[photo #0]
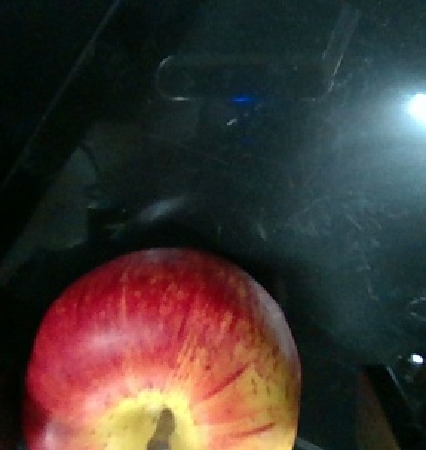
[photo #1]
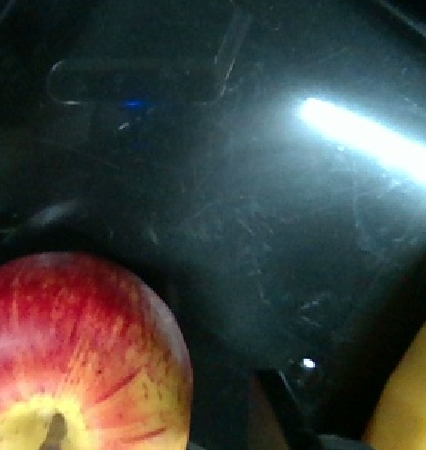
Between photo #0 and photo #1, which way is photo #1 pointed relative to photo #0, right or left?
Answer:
Right
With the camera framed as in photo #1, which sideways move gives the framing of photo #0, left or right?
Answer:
Left
